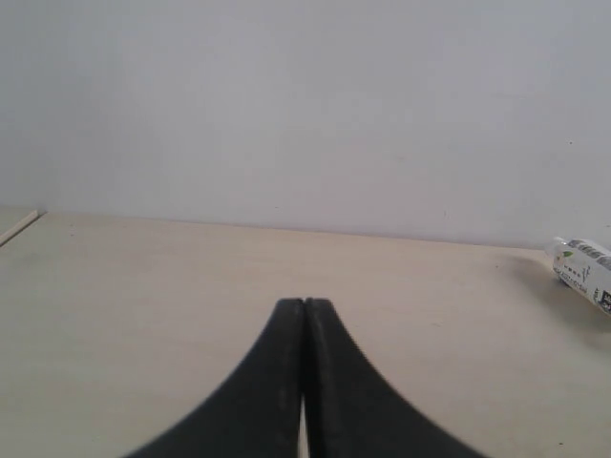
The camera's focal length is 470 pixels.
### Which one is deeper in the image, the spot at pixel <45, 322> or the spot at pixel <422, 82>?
spot at pixel <422, 82>

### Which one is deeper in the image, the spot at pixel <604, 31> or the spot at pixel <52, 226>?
spot at pixel <52, 226>

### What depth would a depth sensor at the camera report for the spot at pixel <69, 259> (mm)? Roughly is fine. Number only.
601

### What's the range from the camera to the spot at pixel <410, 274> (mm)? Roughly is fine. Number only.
622

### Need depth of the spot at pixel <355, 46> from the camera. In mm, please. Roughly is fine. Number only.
595

